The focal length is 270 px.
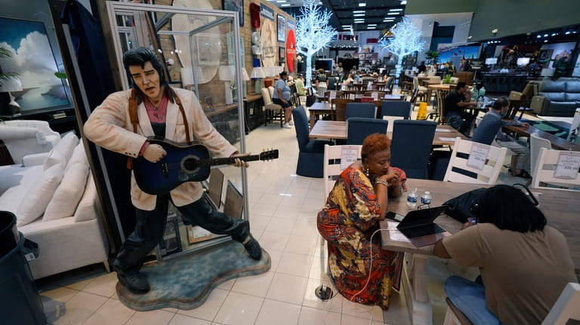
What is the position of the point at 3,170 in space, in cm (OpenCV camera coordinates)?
(-370, 11, 351)

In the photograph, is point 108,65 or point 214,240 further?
point 214,240

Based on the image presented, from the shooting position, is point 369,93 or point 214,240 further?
point 369,93

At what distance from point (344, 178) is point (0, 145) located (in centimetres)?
486

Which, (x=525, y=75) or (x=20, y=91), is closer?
(x=20, y=91)

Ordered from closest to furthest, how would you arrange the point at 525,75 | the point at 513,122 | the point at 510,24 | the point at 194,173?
the point at 194,173 → the point at 513,122 → the point at 510,24 → the point at 525,75

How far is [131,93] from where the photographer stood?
1.65 meters

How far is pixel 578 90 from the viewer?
812cm

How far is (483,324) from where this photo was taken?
4.25ft

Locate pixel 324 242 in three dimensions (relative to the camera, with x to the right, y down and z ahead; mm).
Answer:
(330, 769, 2607)

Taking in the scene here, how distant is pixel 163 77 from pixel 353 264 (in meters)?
1.79

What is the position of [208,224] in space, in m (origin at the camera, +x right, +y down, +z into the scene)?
(-0.64, 0.48, 2.11)

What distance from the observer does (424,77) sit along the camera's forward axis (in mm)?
11648

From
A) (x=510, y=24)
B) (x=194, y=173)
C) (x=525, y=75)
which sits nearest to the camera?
(x=194, y=173)

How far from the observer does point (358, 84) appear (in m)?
9.17

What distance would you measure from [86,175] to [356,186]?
2.31 m

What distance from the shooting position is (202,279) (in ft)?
7.14

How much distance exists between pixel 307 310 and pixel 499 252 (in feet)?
4.25

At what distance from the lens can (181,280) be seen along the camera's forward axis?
7.09 feet

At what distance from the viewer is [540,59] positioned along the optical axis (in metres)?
10.9

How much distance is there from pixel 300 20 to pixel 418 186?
1228cm

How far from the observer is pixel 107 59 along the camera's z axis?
1973 millimetres

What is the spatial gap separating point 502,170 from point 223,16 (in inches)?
191
